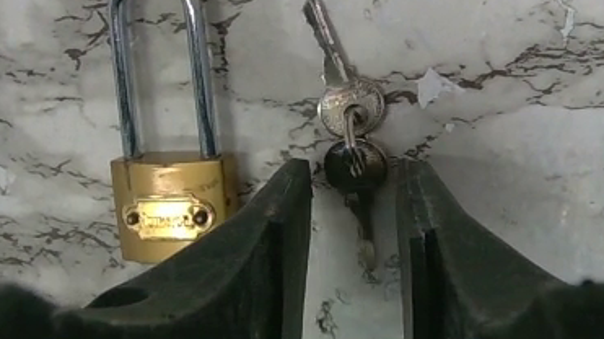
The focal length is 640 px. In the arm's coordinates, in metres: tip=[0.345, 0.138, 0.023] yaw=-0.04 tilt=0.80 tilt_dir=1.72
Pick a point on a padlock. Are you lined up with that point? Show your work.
Padlock: pixel (173, 196)
Going straight down, the gripper lands at: (359, 166)
Error right in the image ≈ -0.044 m
Error up in the image ≈ -0.007 m
Image right, in the arm's axes = (cos(yaw), sin(yaw)) = (cos(-0.04), sin(-0.04)) = (0.999, -0.040)
Image up, in the arm's axes = (-sin(yaw), cos(yaw)) = (0.040, 0.999)
Move = error right * image right + error up * image up = -0.044 * (0.999, -0.040) + (-0.007) * (0.040, 0.999) = (-0.044, -0.005) m
Goal = tip + move = (0.345, 0.138) + (-0.044, -0.005) = (0.301, 0.133) m
Length of the move = sqrt((-0.044)^2 + (-0.005)^2) = 0.044 m
Lined up (within 0.02 m)? 0.044 >= 0.02, so no
